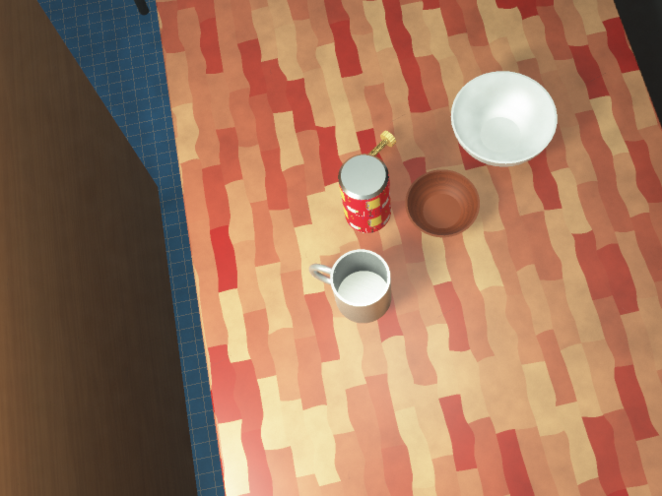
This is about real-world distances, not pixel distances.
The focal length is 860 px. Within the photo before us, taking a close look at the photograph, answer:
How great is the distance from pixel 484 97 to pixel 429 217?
0.201 metres

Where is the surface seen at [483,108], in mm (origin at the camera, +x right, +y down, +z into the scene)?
(223, -205, 1258)

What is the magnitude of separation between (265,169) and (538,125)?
0.400 m

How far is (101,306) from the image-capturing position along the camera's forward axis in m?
1.571

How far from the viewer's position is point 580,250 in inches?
46.32

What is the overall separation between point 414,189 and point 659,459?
0.478 m

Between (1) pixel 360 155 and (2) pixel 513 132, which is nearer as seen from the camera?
(1) pixel 360 155

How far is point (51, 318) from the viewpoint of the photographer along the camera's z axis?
130.5 centimetres

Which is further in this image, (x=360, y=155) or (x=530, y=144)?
(x=530, y=144)

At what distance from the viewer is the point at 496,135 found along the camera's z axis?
1.248m

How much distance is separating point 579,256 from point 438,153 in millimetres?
250

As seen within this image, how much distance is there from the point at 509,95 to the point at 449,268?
0.906 ft

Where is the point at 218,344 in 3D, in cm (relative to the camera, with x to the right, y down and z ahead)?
(-15.2, 13.1, 117.5)

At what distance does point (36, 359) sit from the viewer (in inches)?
47.74

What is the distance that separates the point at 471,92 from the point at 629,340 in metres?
0.413

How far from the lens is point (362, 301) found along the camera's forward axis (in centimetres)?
117.4

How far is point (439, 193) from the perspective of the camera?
1.222m

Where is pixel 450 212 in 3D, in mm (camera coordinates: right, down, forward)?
(169, -51, 1210)

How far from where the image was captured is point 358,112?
50.64 inches

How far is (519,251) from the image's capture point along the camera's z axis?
1.184 m
